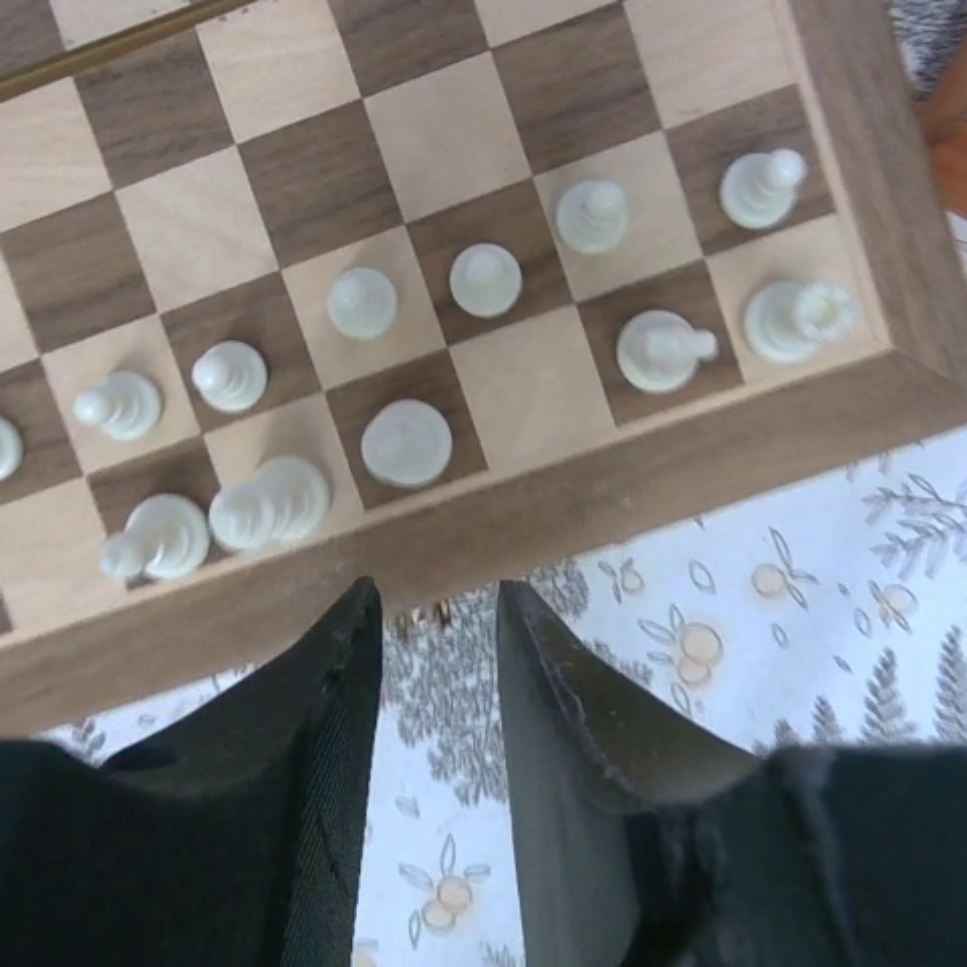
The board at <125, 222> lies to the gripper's left.
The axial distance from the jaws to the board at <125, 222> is 10cm.
